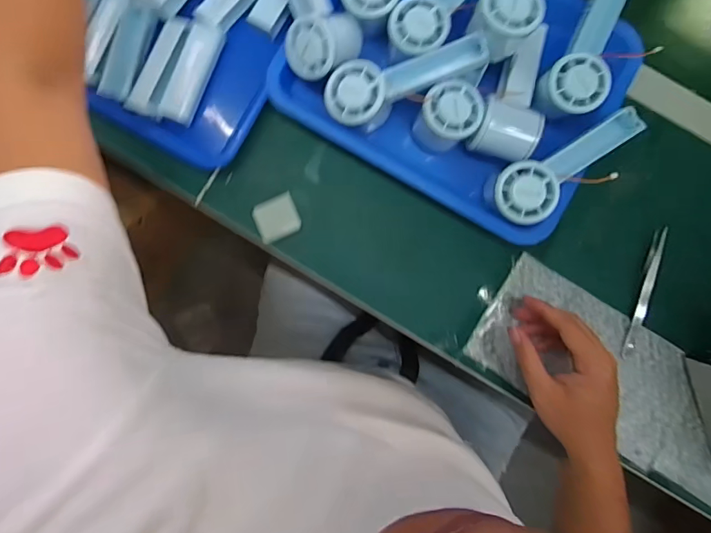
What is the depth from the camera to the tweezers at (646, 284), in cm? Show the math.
Opposite edges: (664, 227), (626, 355)
True size across the line of sight ≈ 14.1 cm
Size in the image = √((664 - 626)² + (355 - 227)²) = 134 px
Focal length ≈ 440 px
Distance = focal length · true size / size in the image = 440 · 14.1 / 134 = 46.3 cm
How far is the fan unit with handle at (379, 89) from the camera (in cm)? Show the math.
Opposite edges: (327, 112), (482, 35)
True size across the line of sight ≈ 16.6 cm
Size in the image = √((482 - 327)² + (112 - 35)²) = 173 px
Distance = focal length · true size / size in the image = 440 · 16.6 / 173 = 42.2 cm
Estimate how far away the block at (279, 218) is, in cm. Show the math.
Opposite edges: (255, 226), (297, 208)
True size across the line of sight ≈ 4.8 cm
Size in the image = √((297 - 255)² + (226 - 208)²) = 46 px
Distance = focal length · true size / size in the image = 440 · 4.8 / 46 = 45.9 cm
